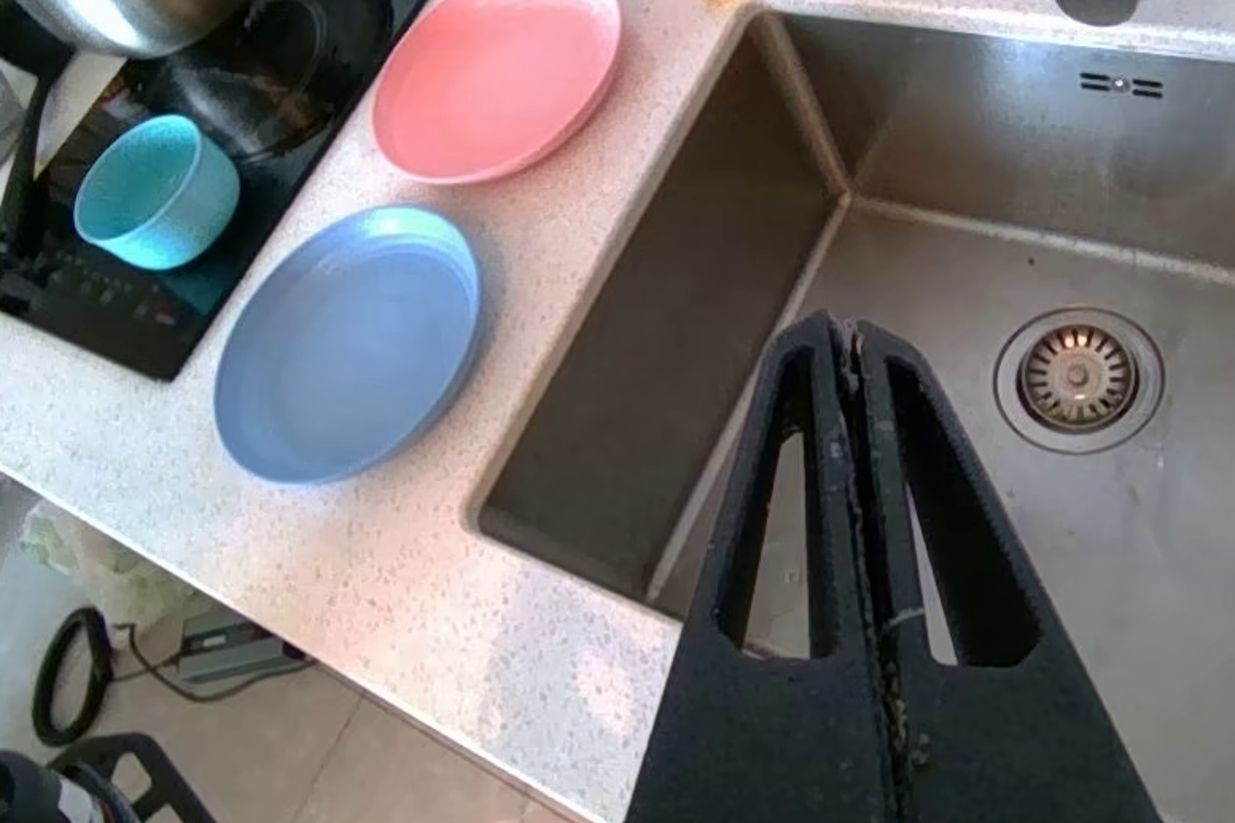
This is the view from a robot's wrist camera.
Give the round drain's coordinates in the camera frame, in centimeters, with axes x right, y down, z forward. (23.7, -2.0, 71.6)
